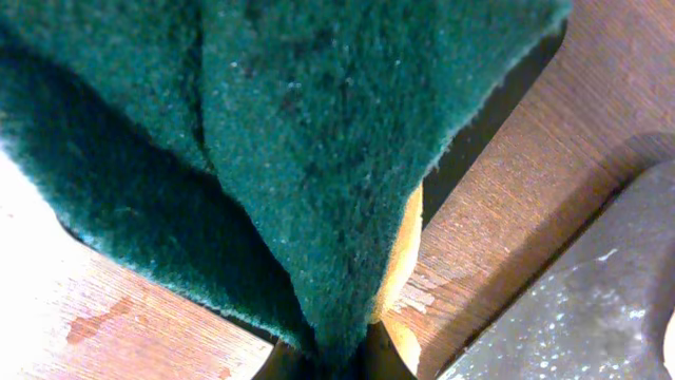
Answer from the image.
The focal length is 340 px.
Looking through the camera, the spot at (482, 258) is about 27 cm away.
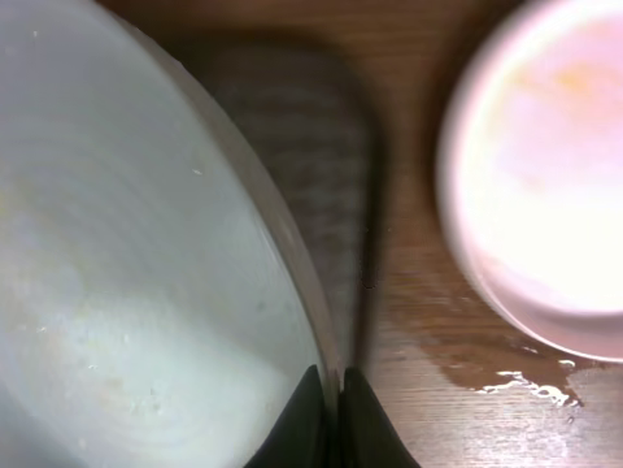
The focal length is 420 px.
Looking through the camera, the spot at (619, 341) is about 22 cm away.
